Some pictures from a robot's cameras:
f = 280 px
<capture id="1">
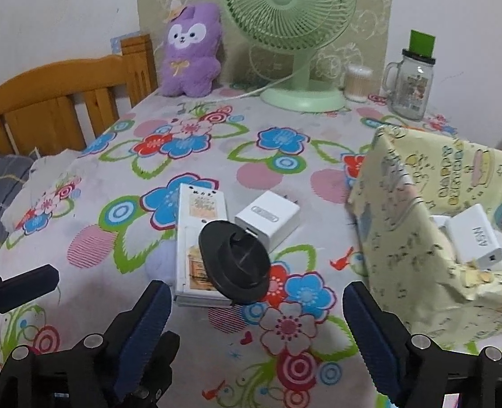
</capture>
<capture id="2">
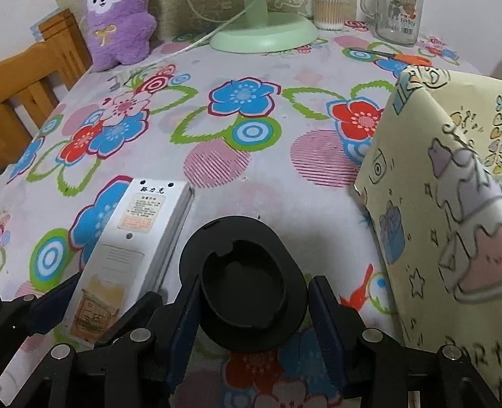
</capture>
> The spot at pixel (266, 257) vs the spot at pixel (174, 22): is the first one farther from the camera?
nope
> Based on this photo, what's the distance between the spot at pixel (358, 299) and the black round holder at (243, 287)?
The black round holder at (243, 287) lies at a distance from the spot at pixel (358, 299) of about 6.8 cm.
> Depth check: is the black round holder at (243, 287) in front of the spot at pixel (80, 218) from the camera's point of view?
yep
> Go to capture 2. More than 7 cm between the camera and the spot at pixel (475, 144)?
yep
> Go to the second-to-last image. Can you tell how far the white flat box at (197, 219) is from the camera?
The white flat box at (197, 219) sits 22.8 cm from the camera.
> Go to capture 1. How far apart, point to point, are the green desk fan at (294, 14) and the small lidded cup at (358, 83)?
A string stretched from the green desk fan at (294, 14) to the small lidded cup at (358, 83) would measure 24.0 cm.
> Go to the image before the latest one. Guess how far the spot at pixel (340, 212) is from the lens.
The spot at pixel (340, 212) sits 27.1 cm from the camera.
